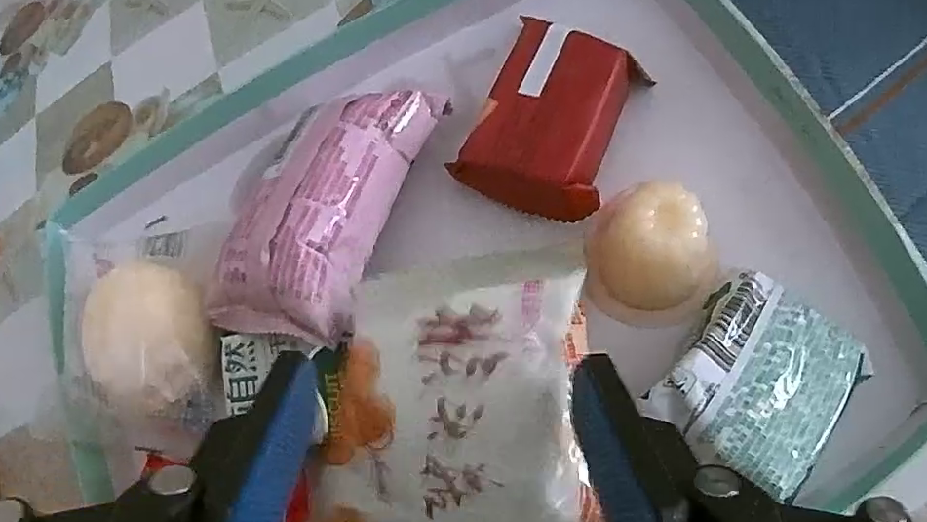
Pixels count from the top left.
Operator: To drag the tray at (727, 124) toward the middle of the image, which side of it do you hold, left or right?
Robot: Left
Operator: If a hand at the photo's centre retreats from the tray at (727, 124), does it go left or right?
Robot: Left
